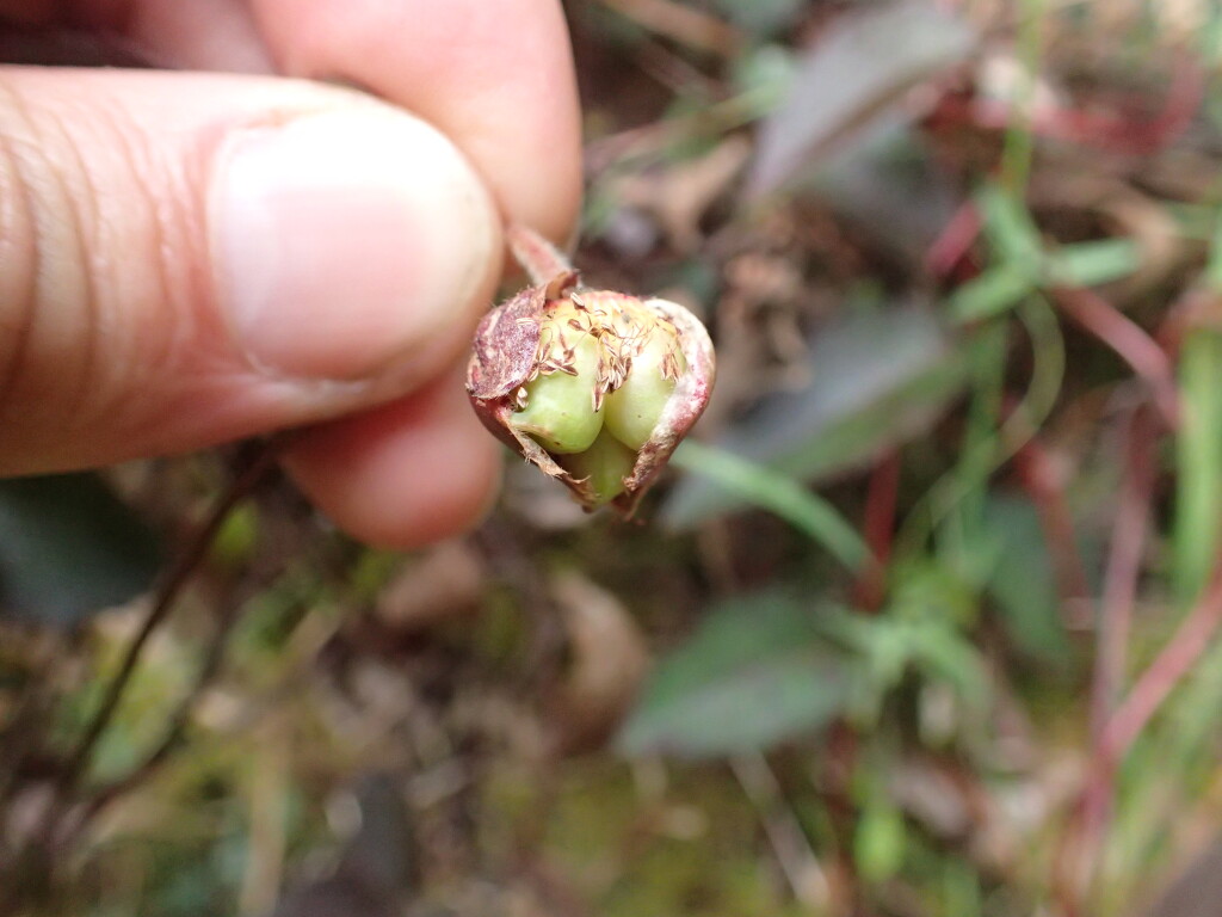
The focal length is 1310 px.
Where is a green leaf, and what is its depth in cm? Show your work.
Location: (840, 406)
Opposite edges: (666, 518), (950, 336)
Size in pixels = √((950 − 666)² + (518 − 336)²) = 337 px
Actual size ≈ 3.2 cm
Depth = focal length × actual size ÷ size in pixels = 1310 × 3.2 ÷ 337 = 12.4 cm
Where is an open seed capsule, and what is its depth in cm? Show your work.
Location: (590, 379)
Opposite edges: (504, 303), (670, 453)
Size in pixels = √((670 − 504)² + (453 − 303)²) = 224 px
Actual size ≈ 1.3 cm
Depth = focal length × actual size ÷ size in pixels = 1310 × 1.3 ÷ 224 = 7.6 cm
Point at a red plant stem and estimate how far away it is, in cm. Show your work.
Location: (1117, 625)
Opposite edges: (1084, 874), (1142, 412)
Size in pixels = √((1142 − 1084)² + (874 − 412)²) = 466 px
Actual size ≈ 4.9 cm
Depth = focal length × actual size ÷ size in pixels = 1310 × 4.9 ÷ 466 = 13.8 cm
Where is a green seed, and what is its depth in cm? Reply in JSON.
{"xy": [563, 401], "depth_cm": 7.4}
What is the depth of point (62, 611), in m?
0.107
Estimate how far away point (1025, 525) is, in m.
0.140
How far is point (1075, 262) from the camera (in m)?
0.133
